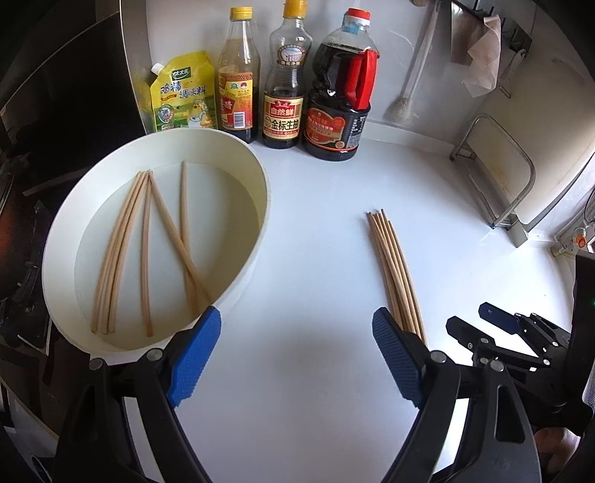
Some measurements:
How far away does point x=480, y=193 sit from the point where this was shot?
364 mm
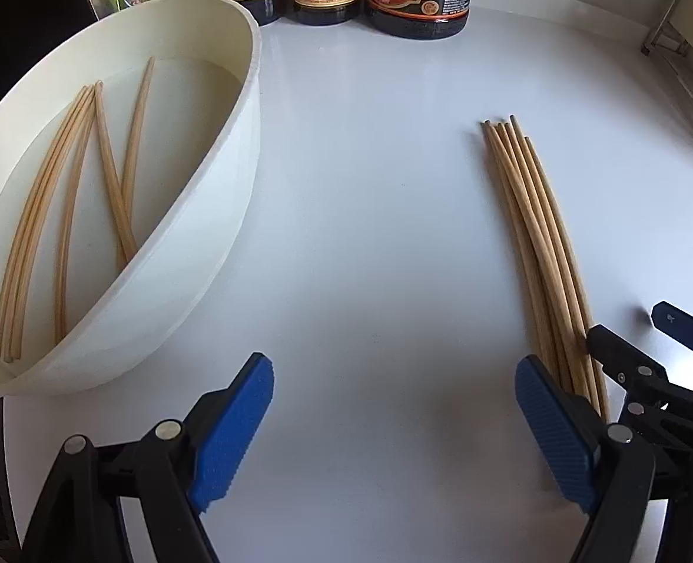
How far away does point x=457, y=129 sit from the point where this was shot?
225 mm
